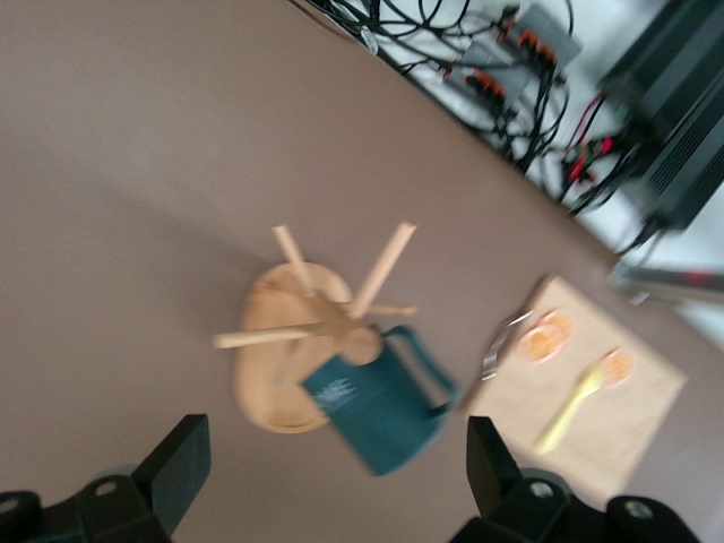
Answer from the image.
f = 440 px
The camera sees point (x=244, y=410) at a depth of 54.9 cm.
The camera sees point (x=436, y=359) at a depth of 61.5 cm.
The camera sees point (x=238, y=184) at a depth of 51.9 cm.
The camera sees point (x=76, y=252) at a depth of 47.9 cm.
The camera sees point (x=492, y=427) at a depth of 14.0 cm.
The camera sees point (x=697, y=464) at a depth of 78.3 cm.
